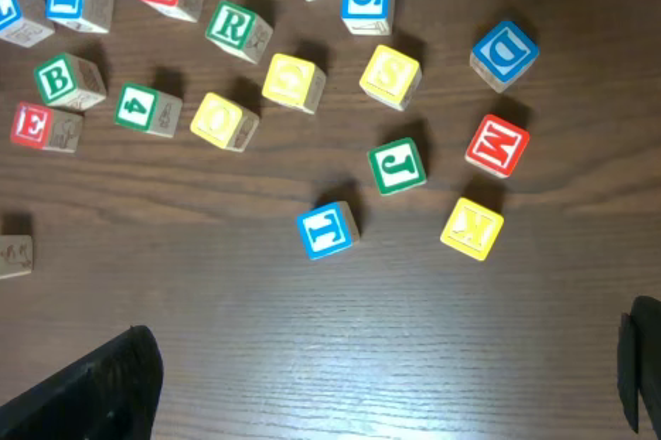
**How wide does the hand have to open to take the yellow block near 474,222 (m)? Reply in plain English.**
Looks like 0.031 m.

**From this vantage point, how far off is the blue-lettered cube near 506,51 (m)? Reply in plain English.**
Depth: 0.282 m.

